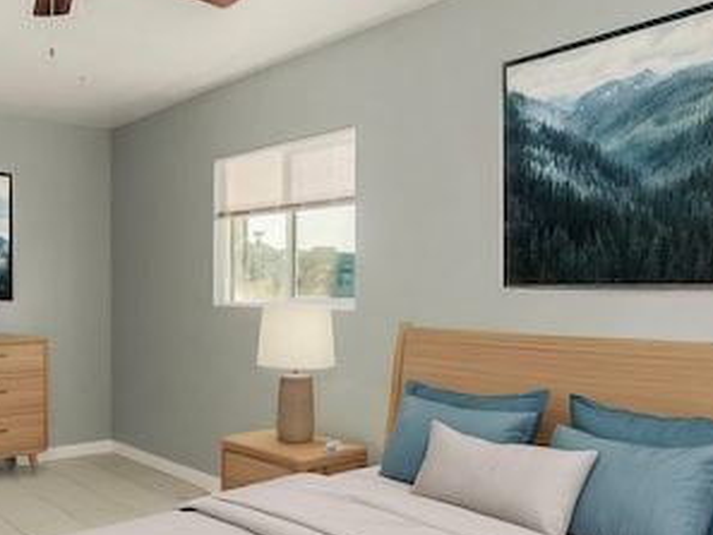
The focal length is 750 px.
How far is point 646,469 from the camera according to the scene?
87.5 inches

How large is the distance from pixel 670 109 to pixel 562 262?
2.15 ft

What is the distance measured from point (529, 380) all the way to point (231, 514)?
52.6 inches

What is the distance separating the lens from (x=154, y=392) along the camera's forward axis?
5284mm

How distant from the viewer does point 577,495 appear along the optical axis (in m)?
2.30

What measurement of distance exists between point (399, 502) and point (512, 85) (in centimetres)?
175

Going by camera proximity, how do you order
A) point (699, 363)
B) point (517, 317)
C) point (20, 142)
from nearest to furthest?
point (699, 363) → point (517, 317) → point (20, 142)

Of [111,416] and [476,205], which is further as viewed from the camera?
[111,416]

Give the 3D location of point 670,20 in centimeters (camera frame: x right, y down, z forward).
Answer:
(105, -84, 277)

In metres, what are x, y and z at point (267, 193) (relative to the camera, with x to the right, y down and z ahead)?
(-0.55, -0.45, 4.52)

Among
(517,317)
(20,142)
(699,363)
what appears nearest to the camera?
(699,363)

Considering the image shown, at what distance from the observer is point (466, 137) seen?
337cm

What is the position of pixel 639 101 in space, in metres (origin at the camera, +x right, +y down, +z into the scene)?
(0.97, -0.58, 2.84)

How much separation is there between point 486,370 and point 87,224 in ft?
12.2

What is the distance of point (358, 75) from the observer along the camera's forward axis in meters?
3.84

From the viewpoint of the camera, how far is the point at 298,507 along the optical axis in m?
2.35

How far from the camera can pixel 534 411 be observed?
9.28 feet

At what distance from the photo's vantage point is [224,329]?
4.69m

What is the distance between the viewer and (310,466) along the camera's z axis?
3.35 metres

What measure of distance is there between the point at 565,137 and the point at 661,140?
1.20ft

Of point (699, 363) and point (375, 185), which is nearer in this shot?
point (699, 363)

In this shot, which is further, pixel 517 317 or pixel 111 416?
pixel 111 416

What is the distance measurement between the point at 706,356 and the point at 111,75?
3.47 metres
